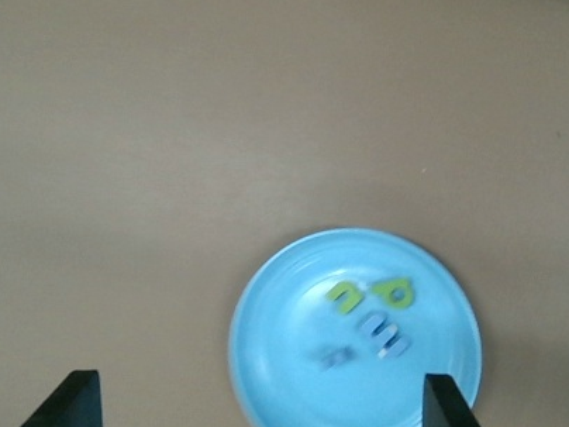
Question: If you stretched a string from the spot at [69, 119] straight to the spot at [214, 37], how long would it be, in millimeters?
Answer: Estimated: 160 mm.

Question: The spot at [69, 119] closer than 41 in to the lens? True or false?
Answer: True.

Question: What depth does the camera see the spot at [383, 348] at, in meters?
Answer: 0.447 m or so.

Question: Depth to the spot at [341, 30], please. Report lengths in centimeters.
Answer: About 47.1 cm.

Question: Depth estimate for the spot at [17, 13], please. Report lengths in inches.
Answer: The spot at [17, 13] sits about 21.1 in away.

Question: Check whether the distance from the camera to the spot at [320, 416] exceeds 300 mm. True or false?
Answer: True.

